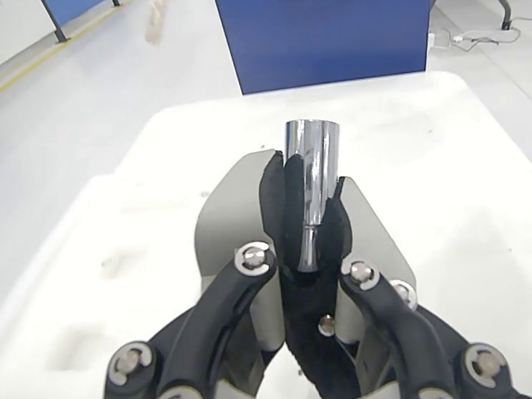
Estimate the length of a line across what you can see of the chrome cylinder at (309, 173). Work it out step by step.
Real span ≈ 5.2 cm
Endpoints: (306, 272), (312, 120)
Span in the image = √((312 − 306)² + (272 − 120)²) = 152 px
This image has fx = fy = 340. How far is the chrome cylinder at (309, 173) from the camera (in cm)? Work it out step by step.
Depth = focal length × real span / span in the image = 340 × 5.2 / 152 = 11.6 cm
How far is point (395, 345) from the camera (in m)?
0.072
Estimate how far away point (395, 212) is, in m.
0.395
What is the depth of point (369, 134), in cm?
52.5
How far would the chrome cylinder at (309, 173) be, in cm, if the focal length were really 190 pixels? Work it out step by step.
Depth = focal length × real span / span in the image = 190 × 5.2 / 152 = 6.5 cm
